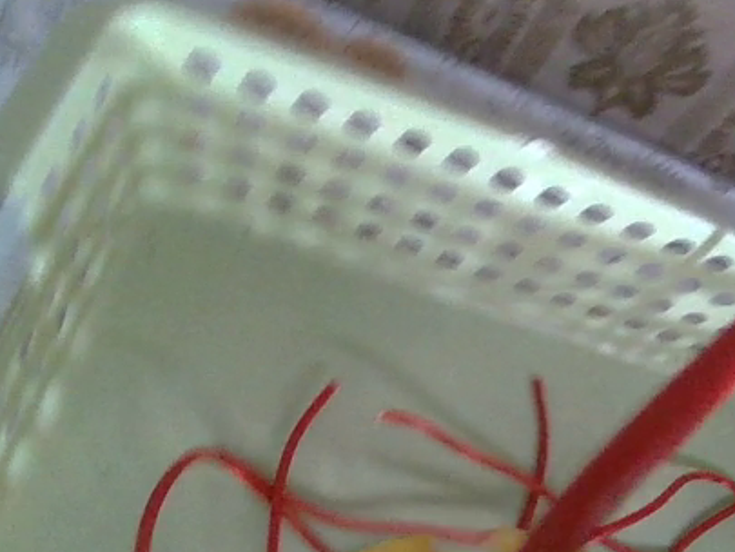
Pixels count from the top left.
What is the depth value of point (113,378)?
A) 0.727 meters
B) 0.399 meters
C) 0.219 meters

C

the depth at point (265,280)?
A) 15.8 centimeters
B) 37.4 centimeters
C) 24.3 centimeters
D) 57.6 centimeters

C

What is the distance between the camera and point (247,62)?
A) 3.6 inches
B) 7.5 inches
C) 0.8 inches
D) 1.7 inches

B

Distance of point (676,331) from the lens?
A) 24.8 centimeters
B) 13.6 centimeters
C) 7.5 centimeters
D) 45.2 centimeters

A

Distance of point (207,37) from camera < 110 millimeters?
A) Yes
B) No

B

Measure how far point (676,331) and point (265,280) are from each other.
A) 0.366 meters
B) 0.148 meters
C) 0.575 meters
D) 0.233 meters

B

